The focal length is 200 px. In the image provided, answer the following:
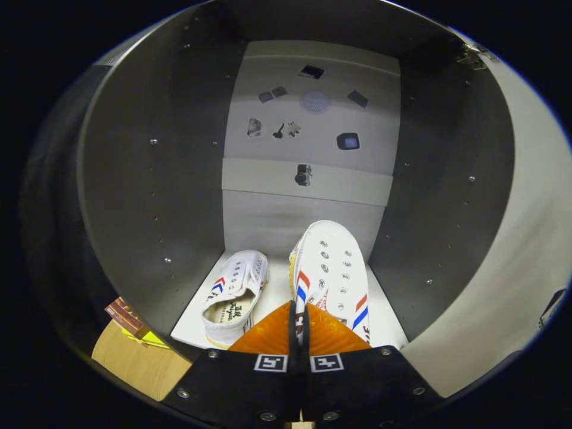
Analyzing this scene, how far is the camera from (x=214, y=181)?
33.3 cm

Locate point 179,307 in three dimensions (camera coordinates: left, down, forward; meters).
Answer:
(0.157, 0.149, 0.219)

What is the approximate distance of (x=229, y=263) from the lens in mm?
324

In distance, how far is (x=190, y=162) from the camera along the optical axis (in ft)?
0.79

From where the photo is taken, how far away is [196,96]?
0.20 m

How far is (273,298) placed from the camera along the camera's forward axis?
0.914 ft

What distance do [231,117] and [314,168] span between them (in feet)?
0.65

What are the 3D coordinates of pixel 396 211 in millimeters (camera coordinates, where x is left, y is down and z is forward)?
(-198, -7, 313)

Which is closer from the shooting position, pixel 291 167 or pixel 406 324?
pixel 406 324

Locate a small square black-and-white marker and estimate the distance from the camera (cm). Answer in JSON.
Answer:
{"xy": [270, 363], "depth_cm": 5.9}

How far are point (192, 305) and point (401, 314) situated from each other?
31.9cm

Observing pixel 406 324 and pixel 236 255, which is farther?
pixel 236 255

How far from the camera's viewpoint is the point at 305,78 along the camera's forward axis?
0.29m

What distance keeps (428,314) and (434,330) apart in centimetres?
3.6

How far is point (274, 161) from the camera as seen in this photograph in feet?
1.15

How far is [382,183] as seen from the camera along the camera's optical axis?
0.34m

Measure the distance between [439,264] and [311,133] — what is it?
318 mm
